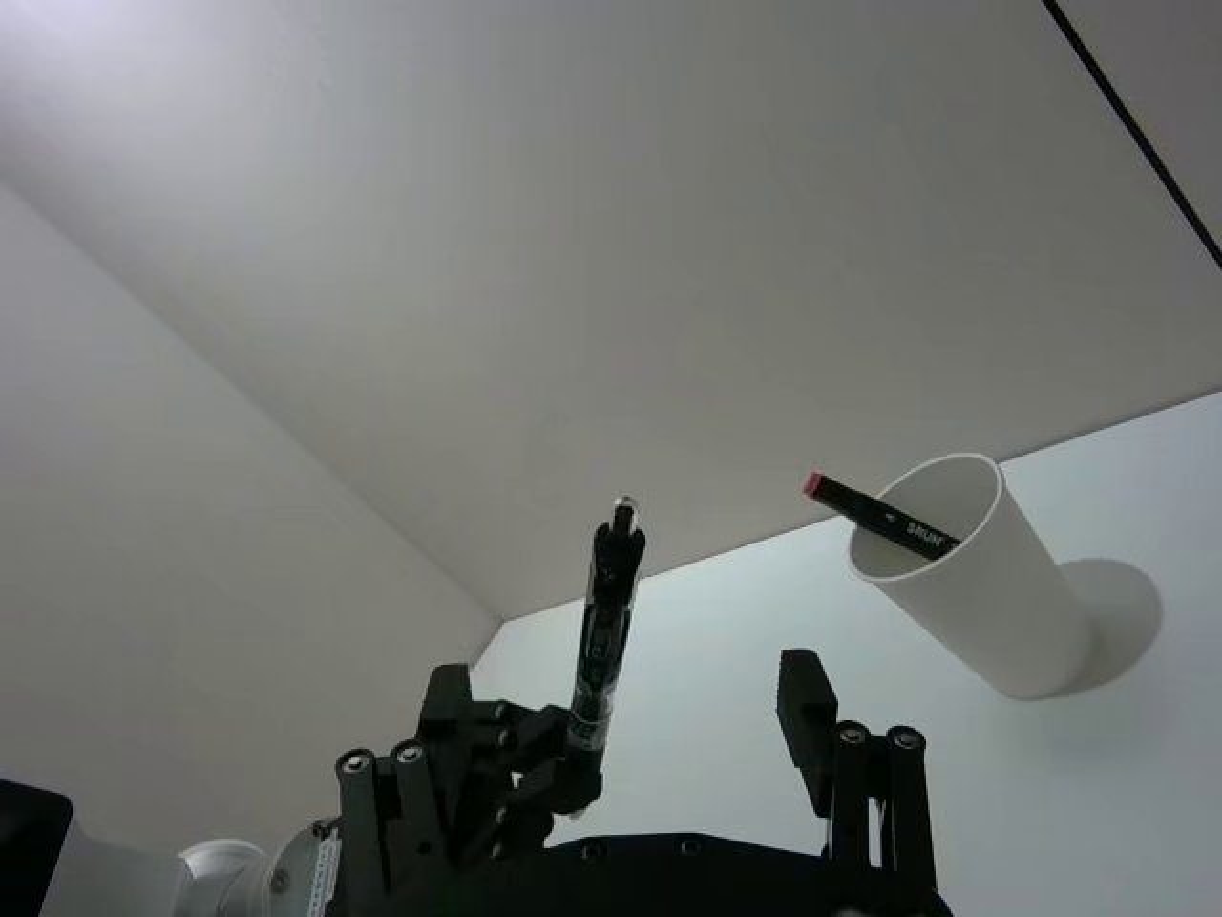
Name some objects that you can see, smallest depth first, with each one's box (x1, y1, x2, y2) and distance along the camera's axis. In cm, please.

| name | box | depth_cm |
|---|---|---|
| black marker | [565, 497, 645, 772] | 16.3 |
| white cup | [850, 453, 1092, 699] | 36.0 |
| black marker | [804, 470, 960, 560] | 40.6 |

